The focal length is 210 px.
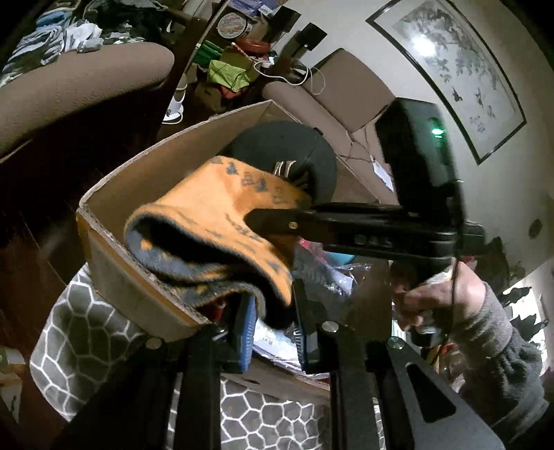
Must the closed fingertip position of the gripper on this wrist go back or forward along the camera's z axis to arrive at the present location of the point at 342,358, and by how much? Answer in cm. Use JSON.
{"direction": "back", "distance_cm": 7.1}

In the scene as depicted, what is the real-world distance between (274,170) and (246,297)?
147 millimetres

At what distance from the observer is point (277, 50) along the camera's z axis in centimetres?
135.1

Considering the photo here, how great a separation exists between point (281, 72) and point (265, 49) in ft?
1.34

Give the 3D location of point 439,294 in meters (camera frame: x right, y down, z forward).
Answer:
(0.125, 0.048, 0.125)

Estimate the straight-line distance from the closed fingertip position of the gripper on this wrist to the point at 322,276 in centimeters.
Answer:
13.1

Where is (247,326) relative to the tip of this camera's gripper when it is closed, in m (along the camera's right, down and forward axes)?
(-0.012, 0.006, -0.044)

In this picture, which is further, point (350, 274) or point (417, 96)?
point (417, 96)

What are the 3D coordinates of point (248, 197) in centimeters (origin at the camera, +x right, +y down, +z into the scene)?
(-2.2, -2.6, 16.2)

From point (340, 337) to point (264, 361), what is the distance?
51mm

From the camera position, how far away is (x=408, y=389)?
0.04 m

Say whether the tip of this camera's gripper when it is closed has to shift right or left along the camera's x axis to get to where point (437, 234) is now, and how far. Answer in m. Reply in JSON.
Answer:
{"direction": "right", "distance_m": 0.083}

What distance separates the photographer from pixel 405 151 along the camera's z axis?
0.384 ft

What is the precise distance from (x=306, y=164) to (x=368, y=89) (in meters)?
1.54

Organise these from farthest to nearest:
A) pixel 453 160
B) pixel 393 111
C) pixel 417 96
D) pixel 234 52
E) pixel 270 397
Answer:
pixel 417 96, pixel 234 52, pixel 270 397, pixel 393 111, pixel 453 160

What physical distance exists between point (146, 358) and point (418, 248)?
5.23 inches

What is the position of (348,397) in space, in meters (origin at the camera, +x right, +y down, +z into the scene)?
(0.020, 0.046, 0.044)

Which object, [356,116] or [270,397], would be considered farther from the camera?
[356,116]

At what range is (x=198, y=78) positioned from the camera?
114.2 centimetres

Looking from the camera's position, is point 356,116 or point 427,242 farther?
point 356,116

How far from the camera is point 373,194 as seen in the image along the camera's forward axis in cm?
36.1

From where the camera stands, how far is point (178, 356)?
0.221ft

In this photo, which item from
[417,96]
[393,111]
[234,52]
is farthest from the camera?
[417,96]

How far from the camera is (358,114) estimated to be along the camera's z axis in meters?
1.30

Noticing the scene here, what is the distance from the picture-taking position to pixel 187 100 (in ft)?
3.55

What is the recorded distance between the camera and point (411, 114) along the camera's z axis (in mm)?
93
